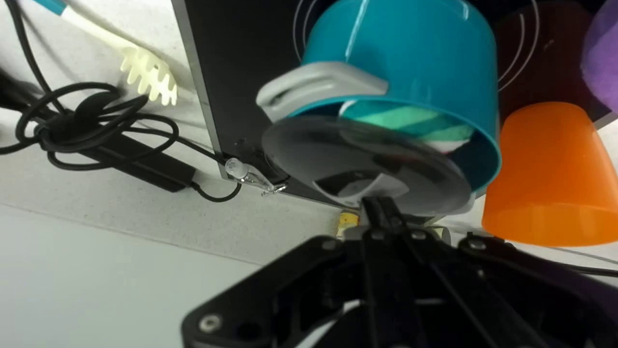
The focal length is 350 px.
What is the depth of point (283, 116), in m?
0.163
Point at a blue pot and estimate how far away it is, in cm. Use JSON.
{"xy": [410, 53], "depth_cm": 14.6}
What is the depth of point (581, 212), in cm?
22.5
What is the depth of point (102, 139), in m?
0.283
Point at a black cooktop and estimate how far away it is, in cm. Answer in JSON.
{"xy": [236, 63], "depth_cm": 26.4}
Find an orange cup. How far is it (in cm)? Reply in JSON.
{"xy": [550, 178], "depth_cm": 19.8}
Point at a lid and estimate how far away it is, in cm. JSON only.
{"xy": [333, 149], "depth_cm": 15.8}
